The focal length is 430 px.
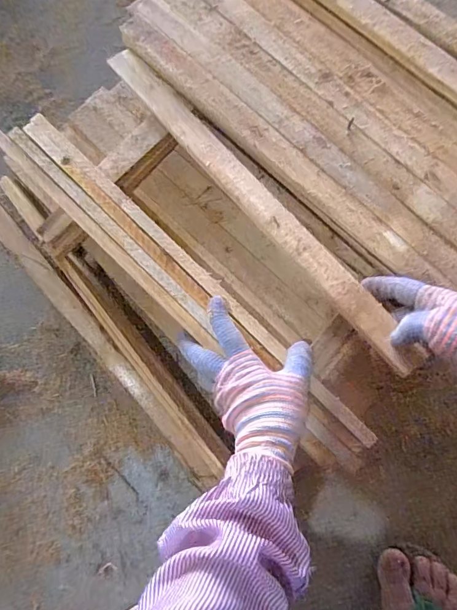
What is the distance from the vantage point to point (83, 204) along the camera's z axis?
0.468 metres

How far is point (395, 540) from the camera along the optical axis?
49.1 cm

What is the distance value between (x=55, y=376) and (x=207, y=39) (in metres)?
0.461

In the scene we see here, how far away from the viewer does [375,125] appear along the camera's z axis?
1.592ft

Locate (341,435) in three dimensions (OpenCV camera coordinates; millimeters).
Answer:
(109, 125, 412)

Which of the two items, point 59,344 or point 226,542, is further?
point 59,344

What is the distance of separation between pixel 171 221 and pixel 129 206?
7.0 cm

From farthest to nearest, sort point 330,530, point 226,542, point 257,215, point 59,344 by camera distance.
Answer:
point 59,344 > point 330,530 > point 257,215 > point 226,542

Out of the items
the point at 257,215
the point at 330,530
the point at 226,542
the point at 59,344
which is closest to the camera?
the point at 226,542

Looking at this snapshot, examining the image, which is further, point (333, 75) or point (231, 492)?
point (333, 75)

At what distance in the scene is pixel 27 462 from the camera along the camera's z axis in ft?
1.719

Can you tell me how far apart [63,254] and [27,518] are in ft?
1.048

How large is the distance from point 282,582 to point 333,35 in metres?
0.575

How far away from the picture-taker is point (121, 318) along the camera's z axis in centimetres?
50.8

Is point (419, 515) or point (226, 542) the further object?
point (419, 515)

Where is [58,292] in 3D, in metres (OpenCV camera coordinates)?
(-0.208, -0.015, 0.525)

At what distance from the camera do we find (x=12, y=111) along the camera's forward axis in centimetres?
65.1

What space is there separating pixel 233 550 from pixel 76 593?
0.321 m

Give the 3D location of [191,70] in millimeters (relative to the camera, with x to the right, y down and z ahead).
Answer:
(-45, -281, 515)

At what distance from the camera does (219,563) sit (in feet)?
0.936

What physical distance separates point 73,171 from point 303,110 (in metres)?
0.271

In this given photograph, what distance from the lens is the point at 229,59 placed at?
0.516 meters

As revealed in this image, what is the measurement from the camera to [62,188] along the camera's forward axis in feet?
1.553
